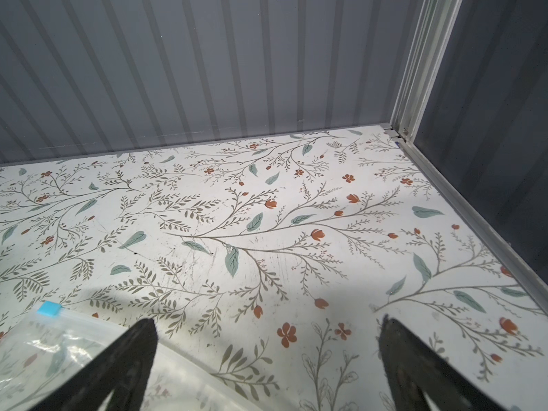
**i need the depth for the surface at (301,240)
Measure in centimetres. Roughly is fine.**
26

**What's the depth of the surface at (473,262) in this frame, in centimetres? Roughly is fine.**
23

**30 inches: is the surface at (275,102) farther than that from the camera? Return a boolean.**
False

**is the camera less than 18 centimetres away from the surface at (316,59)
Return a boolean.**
False

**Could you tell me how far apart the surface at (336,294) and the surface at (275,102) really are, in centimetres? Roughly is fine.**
34

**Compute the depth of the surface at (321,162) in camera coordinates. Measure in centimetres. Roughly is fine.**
36

